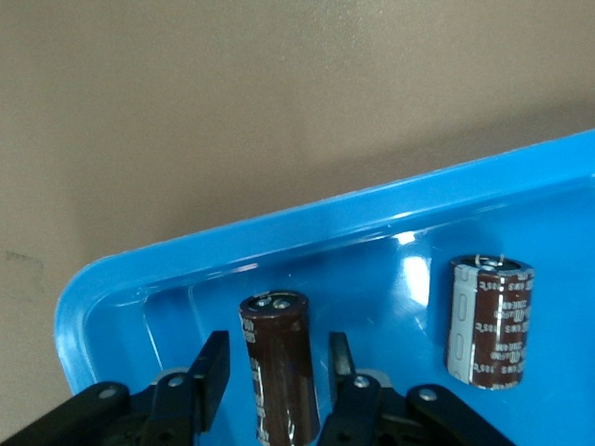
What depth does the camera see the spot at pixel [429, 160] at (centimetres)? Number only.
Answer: 15.5
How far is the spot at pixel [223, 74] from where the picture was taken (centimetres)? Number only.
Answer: 15.8
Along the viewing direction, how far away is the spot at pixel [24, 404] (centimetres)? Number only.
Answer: 19.4
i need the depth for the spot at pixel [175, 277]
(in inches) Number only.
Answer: 5.4
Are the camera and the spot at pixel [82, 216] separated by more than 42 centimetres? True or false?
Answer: False
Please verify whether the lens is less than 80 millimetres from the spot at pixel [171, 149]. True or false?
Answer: False
